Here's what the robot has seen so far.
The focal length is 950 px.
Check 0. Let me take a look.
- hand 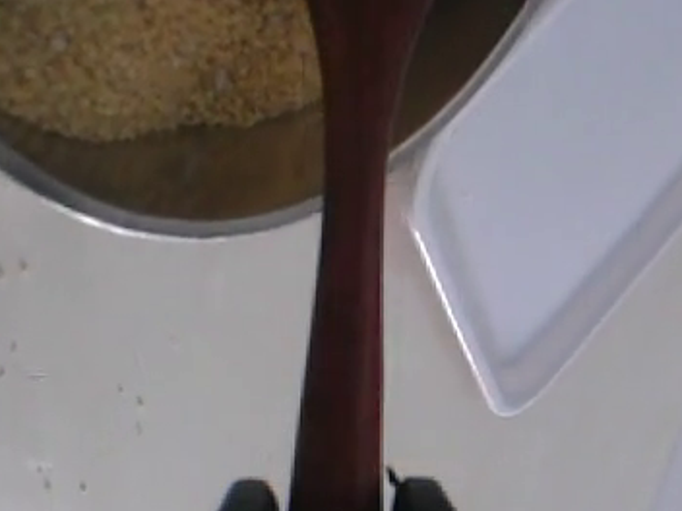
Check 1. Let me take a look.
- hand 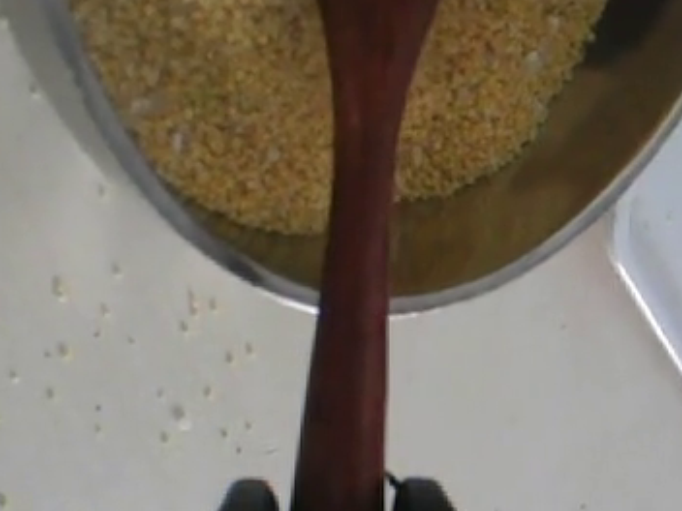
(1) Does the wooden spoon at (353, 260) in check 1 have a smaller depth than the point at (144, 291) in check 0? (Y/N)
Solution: Y.
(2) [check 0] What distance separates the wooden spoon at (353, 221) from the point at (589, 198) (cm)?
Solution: 30 cm.
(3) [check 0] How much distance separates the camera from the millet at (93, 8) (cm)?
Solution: 14 cm.
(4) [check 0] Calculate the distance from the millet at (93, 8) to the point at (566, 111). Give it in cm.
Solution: 24 cm.
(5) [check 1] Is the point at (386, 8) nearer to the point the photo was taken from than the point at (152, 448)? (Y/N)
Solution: Y.
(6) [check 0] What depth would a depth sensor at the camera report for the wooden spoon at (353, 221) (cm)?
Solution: 11 cm.
